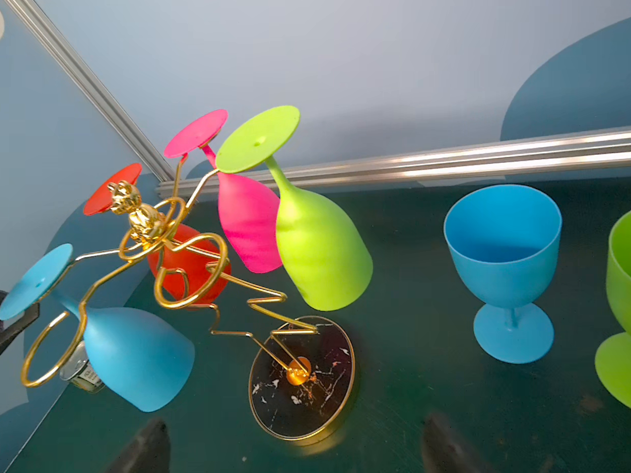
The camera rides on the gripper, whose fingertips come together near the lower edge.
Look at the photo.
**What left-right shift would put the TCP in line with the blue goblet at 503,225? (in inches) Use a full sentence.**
The side offset from the fingertips to the blue goblet at 503,225 works out to 8.2 in to the right.

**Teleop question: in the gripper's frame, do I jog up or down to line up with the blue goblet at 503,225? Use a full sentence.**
To aim directly at the blue goblet at 503,225, the end effector must shift, in its own frame, down.

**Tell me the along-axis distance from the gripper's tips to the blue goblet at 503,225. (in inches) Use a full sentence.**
Along where the gripper points, the separation between its tips and the blue goblet at 503,225 is 9.1 in.

